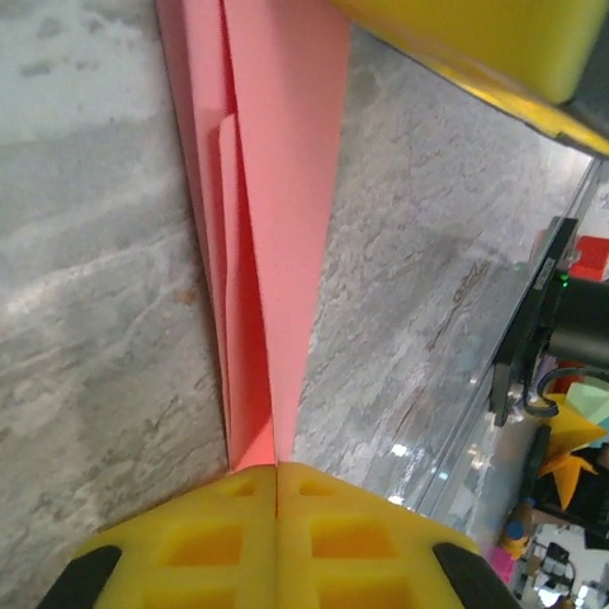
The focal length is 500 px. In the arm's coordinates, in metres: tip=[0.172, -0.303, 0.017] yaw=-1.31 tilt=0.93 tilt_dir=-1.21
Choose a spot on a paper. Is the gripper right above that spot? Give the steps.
Paper: at (256, 66)
Where the gripper would land: (243, 477)
Offset right in the picture ≈ 0.002 m
Offset up in the picture ≈ 0.072 m
Picture right, in the arm's axes = (cos(yaw), sin(yaw)) = (cos(-1.31), sin(-1.31)) = (0.258, -0.966)
Picture up, in the arm's axes = (-sin(yaw), cos(yaw)) = (0.966, 0.258)
Move = offset right × picture right + offset up × picture up = 0.002 × (0.258, -0.966) + 0.072 × (0.966, 0.258) = (0.070, 0.017) m
Goal = tip + move = (0.172, -0.303) + (0.070, 0.017) = (0.242, -0.286) m
Length of the move = √(0.070² + 0.017²) = 0.072 m
Lined up (within 0.02 m)? 0.072 ≥ 0.02, so no
